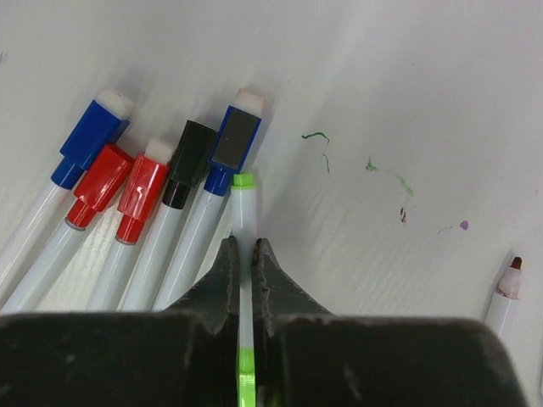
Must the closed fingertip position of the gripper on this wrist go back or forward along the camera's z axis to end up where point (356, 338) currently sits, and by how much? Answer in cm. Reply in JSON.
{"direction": "back", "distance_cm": 11.6}

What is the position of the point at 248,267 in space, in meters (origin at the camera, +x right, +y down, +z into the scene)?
(-0.007, 0.019, 0.108)

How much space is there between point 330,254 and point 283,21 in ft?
0.31

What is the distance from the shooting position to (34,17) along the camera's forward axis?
5.21 inches

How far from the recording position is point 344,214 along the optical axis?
0.15 metres

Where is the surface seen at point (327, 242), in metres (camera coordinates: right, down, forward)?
(0.023, 0.016, 0.154)

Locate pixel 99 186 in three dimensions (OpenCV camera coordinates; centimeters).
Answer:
(-6.5, -0.6, 13.5)

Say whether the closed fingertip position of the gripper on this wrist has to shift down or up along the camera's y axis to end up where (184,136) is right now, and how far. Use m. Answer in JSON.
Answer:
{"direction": "up", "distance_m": 0.042}

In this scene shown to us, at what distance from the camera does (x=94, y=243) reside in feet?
0.49

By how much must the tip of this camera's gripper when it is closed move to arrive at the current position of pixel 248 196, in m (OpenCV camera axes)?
(0.001, -0.020, -0.007)

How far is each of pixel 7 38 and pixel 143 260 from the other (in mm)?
100

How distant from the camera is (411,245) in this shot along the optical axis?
0.513ft

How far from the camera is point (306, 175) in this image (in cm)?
14.9

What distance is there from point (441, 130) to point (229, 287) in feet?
0.36

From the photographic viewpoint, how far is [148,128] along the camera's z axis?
0.14 metres

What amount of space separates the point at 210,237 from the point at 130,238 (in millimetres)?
32

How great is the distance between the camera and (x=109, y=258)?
14.5 centimetres

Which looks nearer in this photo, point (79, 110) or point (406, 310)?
point (79, 110)

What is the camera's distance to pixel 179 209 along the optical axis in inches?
5.53

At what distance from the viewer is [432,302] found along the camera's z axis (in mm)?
161

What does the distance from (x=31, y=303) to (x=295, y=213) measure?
0.12 m

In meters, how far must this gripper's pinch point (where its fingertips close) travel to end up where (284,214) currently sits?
0.02

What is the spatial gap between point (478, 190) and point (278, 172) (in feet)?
0.27

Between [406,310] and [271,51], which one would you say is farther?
[406,310]
